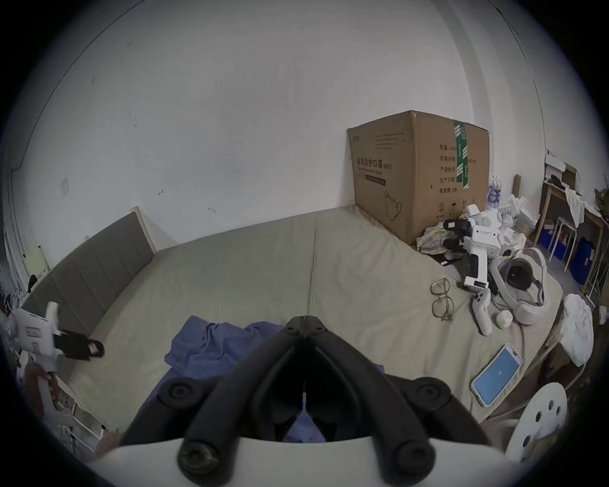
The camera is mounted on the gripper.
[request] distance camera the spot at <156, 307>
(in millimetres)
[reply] Along the camera's viewing axis, the spot at <156, 307> is 511 millimetres out.
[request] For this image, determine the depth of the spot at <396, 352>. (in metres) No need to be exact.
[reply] Looking through the camera, the spot at <396, 352> is about 0.29 metres away.
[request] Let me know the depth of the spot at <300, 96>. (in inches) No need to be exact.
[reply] The camera sees the spot at <300, 96> at a depth of 32 inches.
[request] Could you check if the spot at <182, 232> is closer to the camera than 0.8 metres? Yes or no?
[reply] no
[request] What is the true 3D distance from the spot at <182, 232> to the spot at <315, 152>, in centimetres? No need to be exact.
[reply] The distance separating the spot at <182, 232> and the spot at <315, 152> is roughly 103 centimetres.
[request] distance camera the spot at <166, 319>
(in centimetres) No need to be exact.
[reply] From the viewpoint of this photo, the spot at <166, 319> is 46 centimetres away.
